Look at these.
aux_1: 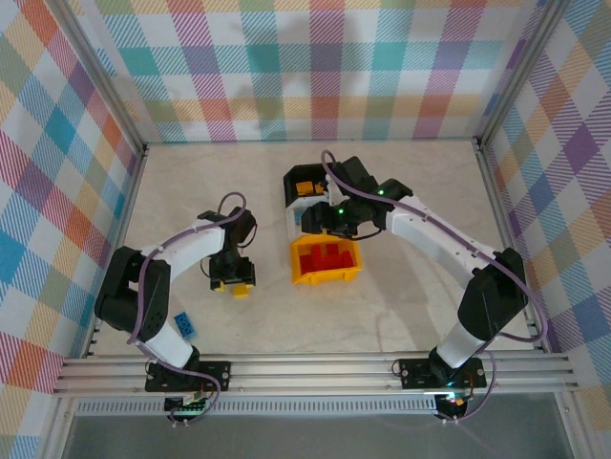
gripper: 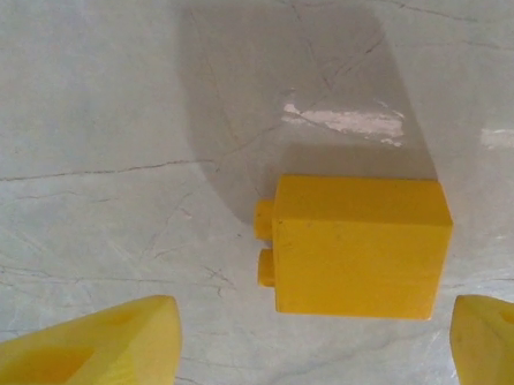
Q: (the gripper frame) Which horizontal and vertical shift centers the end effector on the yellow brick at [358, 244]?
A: right by 0.4 inches, up by 0.4 inches
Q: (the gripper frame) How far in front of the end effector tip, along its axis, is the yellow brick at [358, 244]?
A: 0.4 inches
